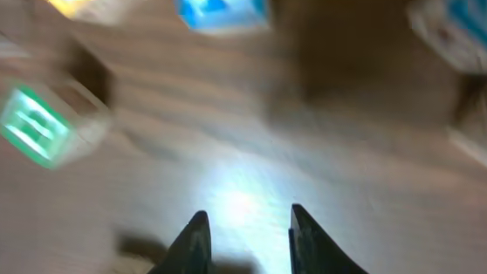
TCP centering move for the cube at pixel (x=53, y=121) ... Left 0.085 m, up 0.021 m.
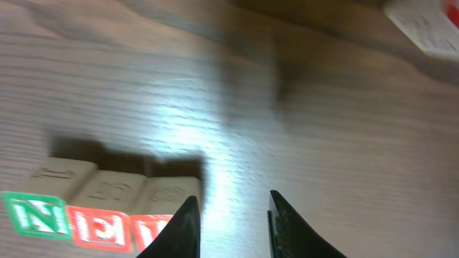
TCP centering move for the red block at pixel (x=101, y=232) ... Left 0.064 m, down 0.027 m.
